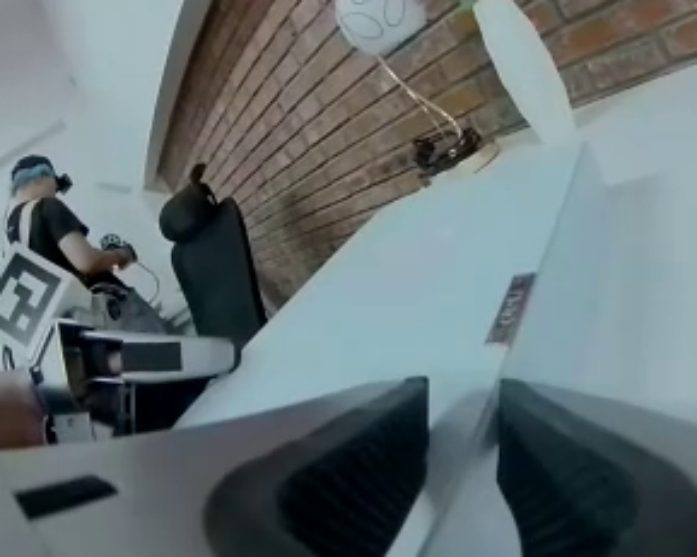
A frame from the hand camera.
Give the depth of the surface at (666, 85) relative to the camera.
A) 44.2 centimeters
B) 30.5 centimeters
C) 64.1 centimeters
B) 30.5 centimeters

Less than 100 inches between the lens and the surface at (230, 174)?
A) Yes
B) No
A) Yes

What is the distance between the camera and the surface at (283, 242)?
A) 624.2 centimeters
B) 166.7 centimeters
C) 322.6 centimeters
B) 166.7 centimeters

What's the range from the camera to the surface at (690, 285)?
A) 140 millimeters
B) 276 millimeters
A) 140 millimeters

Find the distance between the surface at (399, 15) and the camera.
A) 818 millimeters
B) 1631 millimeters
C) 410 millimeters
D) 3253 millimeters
C) 410 millimeters

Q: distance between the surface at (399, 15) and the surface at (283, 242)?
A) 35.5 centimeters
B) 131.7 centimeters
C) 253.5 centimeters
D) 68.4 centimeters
B) 131.7 centimeters

